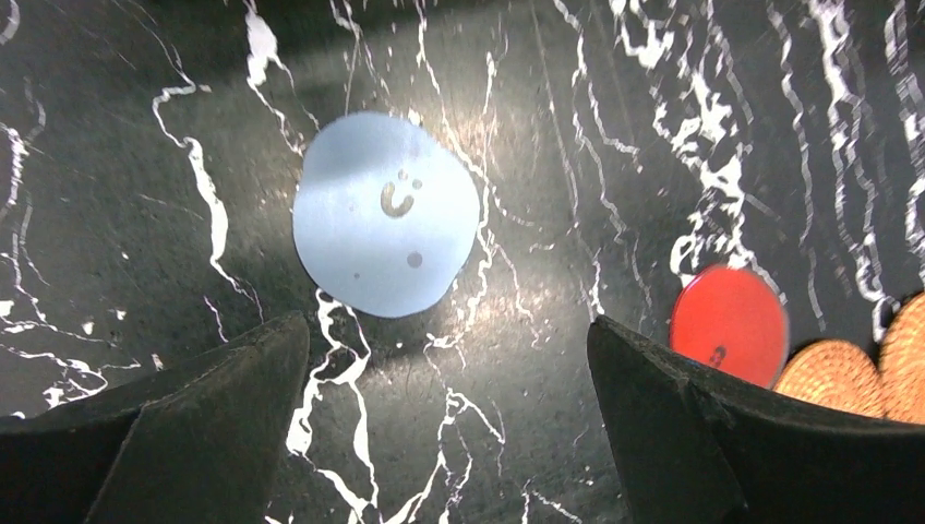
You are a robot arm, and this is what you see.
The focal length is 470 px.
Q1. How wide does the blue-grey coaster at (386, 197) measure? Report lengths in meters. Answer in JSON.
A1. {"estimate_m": 0.080}

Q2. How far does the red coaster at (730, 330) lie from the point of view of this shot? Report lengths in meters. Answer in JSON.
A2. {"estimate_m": 0.272}

